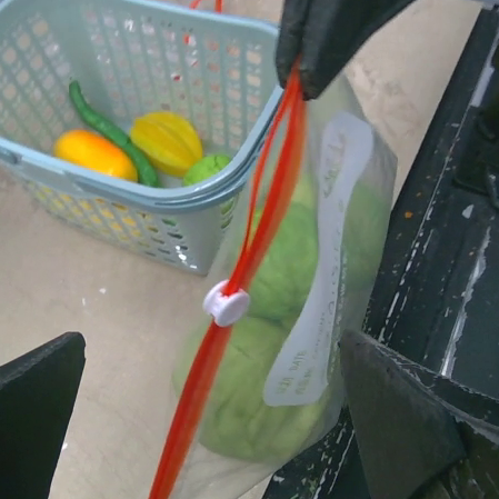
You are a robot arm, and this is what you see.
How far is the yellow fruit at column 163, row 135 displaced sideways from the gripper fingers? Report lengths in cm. About 6.6 centimeters to the left.
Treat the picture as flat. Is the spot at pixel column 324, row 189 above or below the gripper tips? The spot at pixel column 324, row 189 appears above the gripper tips in the picture.
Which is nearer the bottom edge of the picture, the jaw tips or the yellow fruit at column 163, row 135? The jaw tips are nearer the bottom of the picture than the yellow fruit at column 163, row 135.
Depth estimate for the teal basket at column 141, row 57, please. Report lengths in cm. Roughly 44.0 centimeters.
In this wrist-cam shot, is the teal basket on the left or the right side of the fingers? For the teal basket, it's left.
